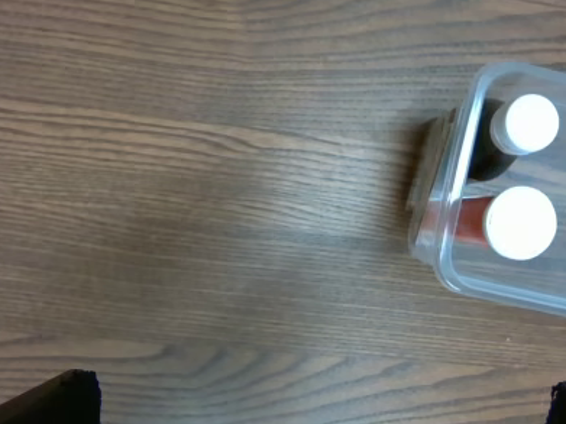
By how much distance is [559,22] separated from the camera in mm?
353

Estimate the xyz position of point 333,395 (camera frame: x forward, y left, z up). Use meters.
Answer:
(0.346, -0.038, -0.138)

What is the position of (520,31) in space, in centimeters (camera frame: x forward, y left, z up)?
(35.2, -18.3, 13.9)

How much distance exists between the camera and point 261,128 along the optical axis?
0.345 meters

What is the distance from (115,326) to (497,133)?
0.281 metres

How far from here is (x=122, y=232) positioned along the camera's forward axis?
342 millimetres

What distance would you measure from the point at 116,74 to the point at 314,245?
0.184 m

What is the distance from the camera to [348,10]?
348mm

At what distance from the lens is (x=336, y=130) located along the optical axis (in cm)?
34.7

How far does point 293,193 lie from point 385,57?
0.122 meters

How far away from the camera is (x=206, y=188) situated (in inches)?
13.54

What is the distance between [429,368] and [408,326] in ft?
0.122

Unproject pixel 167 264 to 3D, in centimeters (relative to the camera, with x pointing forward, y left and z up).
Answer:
(34.3, 8.2, -3.8)

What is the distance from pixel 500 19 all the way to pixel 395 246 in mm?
192

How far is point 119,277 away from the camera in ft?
1.121

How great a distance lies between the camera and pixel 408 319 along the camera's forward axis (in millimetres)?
348

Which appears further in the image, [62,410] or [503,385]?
[503,385]

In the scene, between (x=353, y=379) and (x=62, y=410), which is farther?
(x=353, y=379)

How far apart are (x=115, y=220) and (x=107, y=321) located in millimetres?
72

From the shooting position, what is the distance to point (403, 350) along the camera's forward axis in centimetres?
34.8

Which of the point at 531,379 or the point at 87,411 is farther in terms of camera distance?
the point at 531,379
